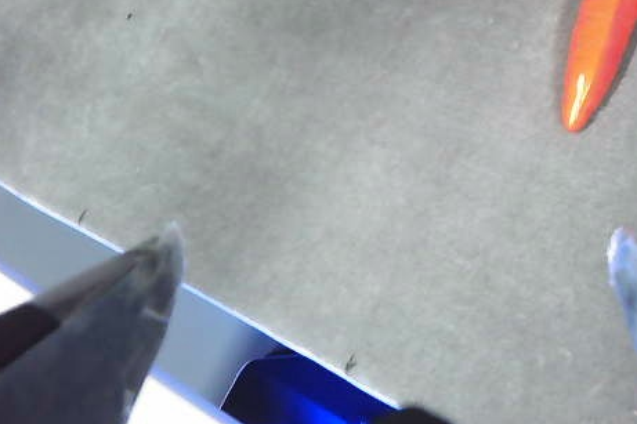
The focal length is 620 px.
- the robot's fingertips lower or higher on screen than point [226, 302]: higher
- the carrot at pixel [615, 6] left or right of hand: right
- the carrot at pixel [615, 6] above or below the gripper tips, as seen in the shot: above
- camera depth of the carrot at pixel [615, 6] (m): 0.345
